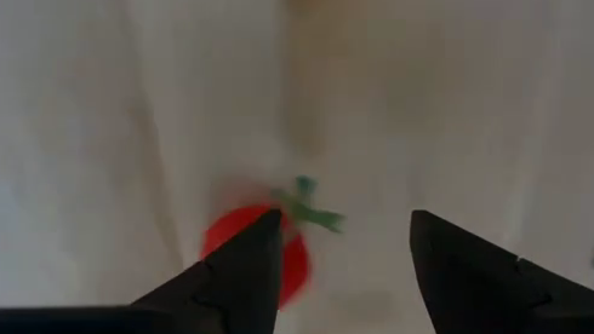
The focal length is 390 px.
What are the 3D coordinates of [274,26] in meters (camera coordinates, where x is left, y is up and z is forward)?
(0.007, 0.045, 0.126)

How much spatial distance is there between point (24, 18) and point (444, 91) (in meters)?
0.139

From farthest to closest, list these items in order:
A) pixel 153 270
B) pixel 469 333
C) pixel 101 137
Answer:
pixel 153 270 > pixel 101 137 > pixel 469 333

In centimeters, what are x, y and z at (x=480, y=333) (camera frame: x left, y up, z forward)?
(-3.4, -3.1, 7.0)

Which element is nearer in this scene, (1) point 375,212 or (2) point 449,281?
(2) point 449,281

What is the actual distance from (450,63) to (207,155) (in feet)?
0.301

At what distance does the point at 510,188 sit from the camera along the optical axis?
0.153 m

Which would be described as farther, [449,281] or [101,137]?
[101,137]

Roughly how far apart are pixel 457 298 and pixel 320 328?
123 mm

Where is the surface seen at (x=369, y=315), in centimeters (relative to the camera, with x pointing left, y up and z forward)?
(-3.4, -7.0, 18.5)

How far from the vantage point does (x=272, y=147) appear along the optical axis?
0.476ft

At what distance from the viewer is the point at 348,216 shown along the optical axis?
0.522 ft

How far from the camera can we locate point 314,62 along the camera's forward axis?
0.131m

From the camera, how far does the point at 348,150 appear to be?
0.146 metres

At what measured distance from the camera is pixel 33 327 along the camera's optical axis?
3.6cm

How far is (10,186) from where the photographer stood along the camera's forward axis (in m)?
0.153

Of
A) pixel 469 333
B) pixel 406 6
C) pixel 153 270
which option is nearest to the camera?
pixel 469 333

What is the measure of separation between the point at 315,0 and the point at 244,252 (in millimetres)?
83

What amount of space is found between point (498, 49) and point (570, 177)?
0.210 feet

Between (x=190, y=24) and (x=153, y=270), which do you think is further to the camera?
(x=153, y=270)

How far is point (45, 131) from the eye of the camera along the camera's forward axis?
143 millimetres

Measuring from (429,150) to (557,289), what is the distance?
88 millimetres

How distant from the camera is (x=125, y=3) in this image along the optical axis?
12.3cm
